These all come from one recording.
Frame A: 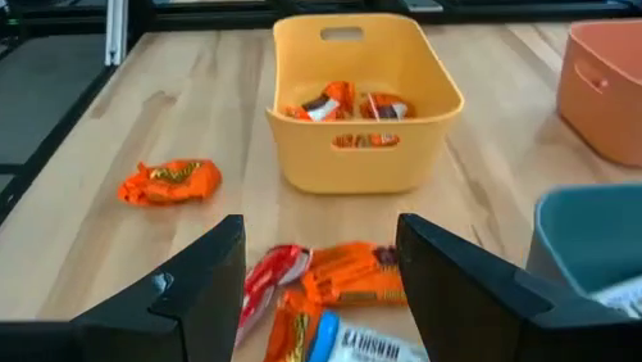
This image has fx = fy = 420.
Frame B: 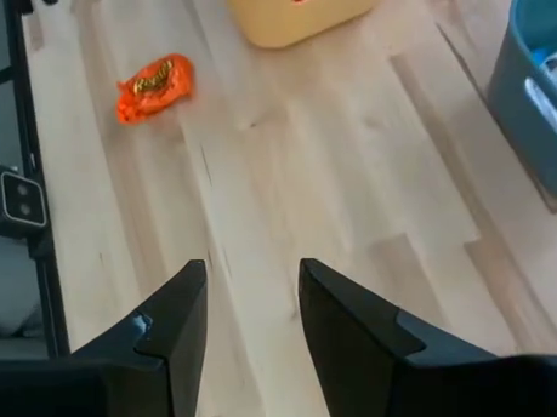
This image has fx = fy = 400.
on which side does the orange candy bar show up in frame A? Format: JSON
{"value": "left"}
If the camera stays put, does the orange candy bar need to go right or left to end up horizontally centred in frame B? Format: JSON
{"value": "right"}
